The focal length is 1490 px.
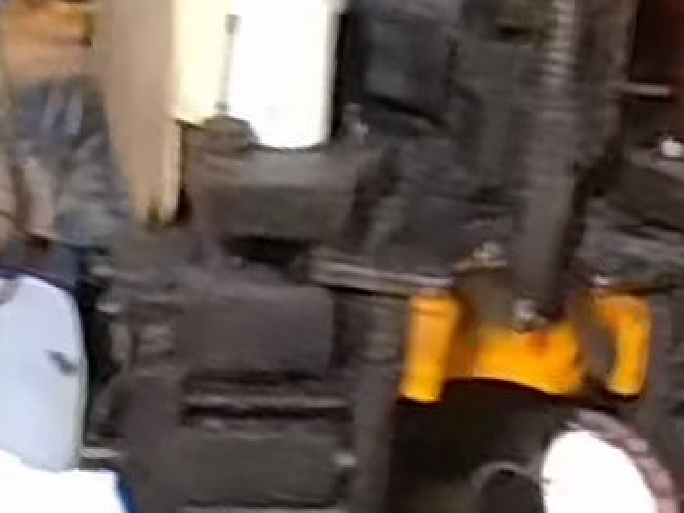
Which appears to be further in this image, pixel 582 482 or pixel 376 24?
pixel 376 24

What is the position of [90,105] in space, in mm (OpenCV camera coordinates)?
(-191, -114, 1144)

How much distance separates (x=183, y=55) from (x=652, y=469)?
0.959 feet

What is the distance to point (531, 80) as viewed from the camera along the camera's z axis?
0.673 m

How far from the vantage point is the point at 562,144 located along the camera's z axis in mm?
663

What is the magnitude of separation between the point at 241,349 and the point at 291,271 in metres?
0.055

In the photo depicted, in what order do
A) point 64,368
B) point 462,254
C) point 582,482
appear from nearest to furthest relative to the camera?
point 582,482, point 462,254, point 64,368

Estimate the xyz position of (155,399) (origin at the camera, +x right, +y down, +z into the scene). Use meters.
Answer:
(-0.084, 0.065, 0.671)

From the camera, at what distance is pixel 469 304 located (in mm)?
755

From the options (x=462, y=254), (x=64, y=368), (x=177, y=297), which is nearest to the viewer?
(x=177, y=297)

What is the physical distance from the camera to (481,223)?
2.375ft

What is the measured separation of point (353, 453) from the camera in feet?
2.253

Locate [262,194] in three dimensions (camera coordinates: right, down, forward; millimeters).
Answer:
(-35, -27, 659)

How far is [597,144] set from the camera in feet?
2.174

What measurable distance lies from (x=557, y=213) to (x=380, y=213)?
89 mm

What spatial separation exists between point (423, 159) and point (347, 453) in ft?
0.501

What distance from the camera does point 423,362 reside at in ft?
2.211

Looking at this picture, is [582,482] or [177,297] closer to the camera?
[582,482]

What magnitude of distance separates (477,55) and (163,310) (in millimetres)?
192

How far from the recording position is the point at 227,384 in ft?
2.236

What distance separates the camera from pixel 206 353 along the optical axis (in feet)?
2.177

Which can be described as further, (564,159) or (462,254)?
(462,254)

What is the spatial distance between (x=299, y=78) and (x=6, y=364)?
10.36 inches
